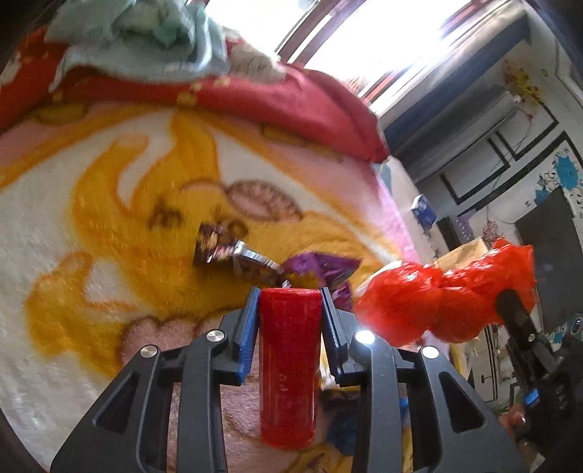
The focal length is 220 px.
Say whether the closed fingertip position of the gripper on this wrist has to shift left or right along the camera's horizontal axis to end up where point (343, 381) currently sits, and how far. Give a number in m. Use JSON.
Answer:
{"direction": "right", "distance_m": 0.018}

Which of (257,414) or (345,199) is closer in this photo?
(257,414)

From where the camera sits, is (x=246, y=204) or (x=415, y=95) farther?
(x=415, y=95)

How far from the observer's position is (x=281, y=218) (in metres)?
0.21

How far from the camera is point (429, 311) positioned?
0.10 meters

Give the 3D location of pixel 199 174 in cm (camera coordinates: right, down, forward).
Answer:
(-8.1, -5.8, 18.1)

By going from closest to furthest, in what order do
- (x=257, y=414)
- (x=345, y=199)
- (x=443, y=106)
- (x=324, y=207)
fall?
(x=257, y=414) < (x=324, y=207) < (x=345, y=199) < (x=443, y=106)

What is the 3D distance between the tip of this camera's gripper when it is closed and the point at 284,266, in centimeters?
5.0

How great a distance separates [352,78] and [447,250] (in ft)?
7.24

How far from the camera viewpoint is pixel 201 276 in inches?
5.60

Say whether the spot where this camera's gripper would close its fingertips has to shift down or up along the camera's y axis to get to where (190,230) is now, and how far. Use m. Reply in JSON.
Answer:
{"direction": "up", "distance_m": 0.041}

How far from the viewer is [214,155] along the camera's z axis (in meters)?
0.20

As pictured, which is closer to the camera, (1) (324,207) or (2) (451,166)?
(1) (324,207)

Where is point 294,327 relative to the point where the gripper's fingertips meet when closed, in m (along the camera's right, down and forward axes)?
(0.002, 0.005, -0.035)

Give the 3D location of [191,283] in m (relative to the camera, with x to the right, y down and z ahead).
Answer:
(-0.065, 0.029, 0.136)

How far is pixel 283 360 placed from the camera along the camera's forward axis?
9.1cm

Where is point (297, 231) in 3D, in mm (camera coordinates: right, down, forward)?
(7, -7, 216)

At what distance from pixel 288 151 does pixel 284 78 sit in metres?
0.15

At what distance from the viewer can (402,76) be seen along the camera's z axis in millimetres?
1242

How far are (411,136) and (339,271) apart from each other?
2109 mm

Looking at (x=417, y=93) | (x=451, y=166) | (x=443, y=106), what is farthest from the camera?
(x=451, y=166)

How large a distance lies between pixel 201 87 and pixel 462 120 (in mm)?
2286

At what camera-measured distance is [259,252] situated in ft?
0.59

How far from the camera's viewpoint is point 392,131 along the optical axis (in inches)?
61.67

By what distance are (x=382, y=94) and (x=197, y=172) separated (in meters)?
1.86

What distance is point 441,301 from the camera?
10.3cm
